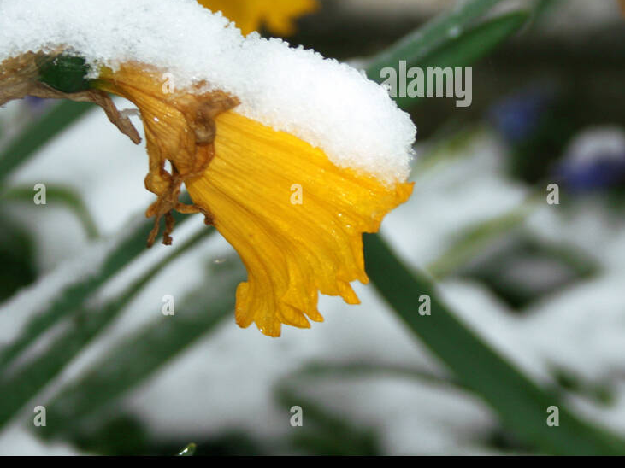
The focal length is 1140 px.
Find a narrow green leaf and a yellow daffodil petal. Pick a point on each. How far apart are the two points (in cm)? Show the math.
Narrow green leaf: at (28, 377), depth ≈ 18.9 cm
Yellow daffodil petal: at (258, 196), depth ≈ 14.2 cm
Difference in the image plane ≈ 5.6 cm
Depth difference = 18.9 − 14.2 = 4.7 cm
Straight-line distance = √(difference in the image plane² + depth difference²) = √(5.6² + 4.7²) = 7.3 cm
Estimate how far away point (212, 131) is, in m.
0.139
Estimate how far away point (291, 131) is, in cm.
14.0
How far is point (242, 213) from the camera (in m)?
0.144
